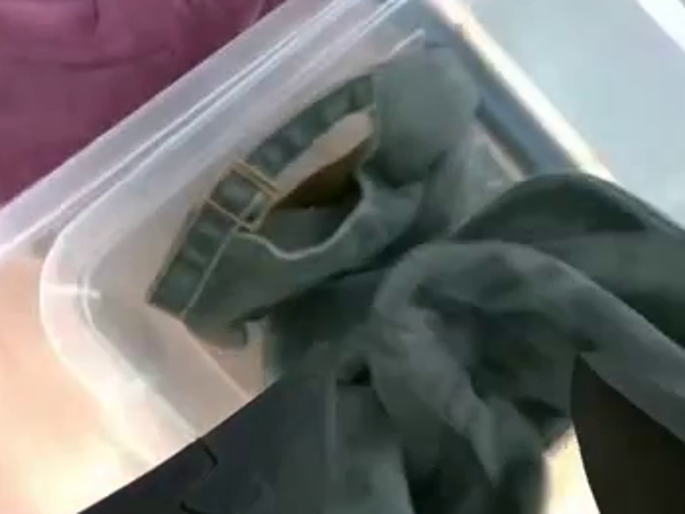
Question: With depth held fixed, what translation aligns the gripper with the maroon hat?
Answer: 133 mm left and 59 mm up.

Question: how far ahead of the gripper tips is the maroon hat along its axis
Answer: About 124 mm.

